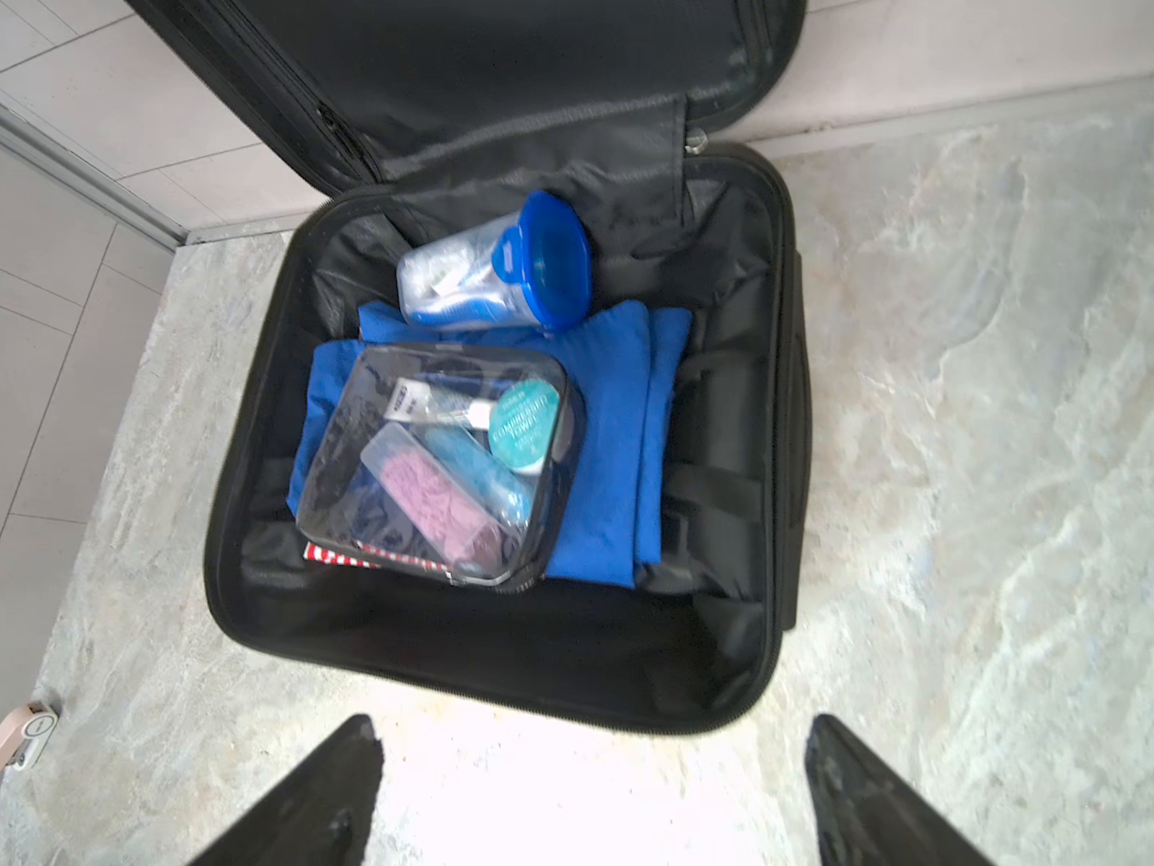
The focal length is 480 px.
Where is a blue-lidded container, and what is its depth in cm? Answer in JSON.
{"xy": [507, 275], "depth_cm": 32.6}
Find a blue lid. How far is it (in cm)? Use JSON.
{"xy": [550, 226], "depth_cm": 33.8}
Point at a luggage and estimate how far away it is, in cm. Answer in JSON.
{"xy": [435, 110], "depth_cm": 35.2}
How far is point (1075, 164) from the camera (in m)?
0.337
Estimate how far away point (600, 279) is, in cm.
40.6
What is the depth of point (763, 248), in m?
0.303
